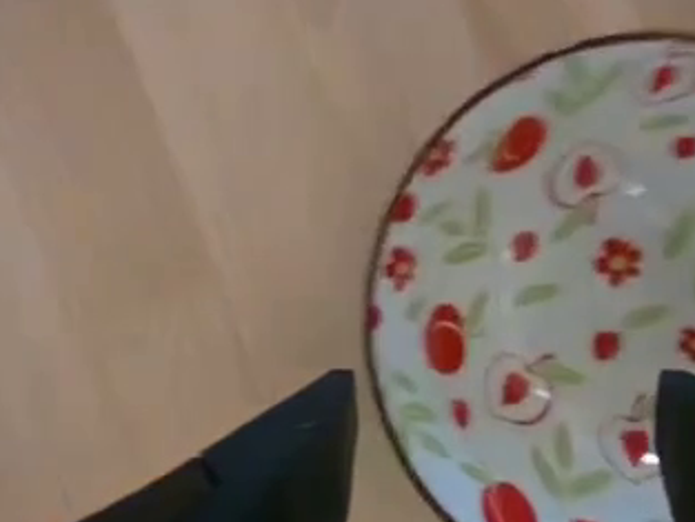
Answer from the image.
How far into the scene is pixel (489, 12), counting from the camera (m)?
0.203 m
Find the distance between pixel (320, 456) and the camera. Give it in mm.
83 mm
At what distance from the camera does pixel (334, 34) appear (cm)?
20.8 cm
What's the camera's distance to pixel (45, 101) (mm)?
216 mm
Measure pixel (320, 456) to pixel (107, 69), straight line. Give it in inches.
6.5 in
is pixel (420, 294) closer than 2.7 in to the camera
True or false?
false
